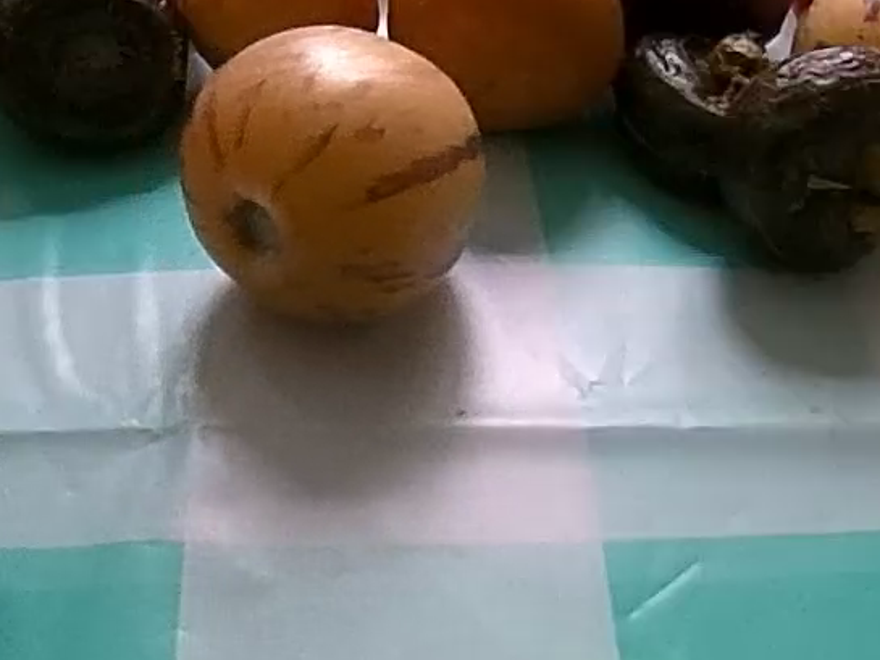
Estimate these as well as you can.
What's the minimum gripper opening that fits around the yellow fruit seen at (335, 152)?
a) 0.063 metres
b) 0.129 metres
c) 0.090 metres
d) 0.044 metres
d
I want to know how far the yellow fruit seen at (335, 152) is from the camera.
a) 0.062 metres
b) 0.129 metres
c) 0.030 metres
b
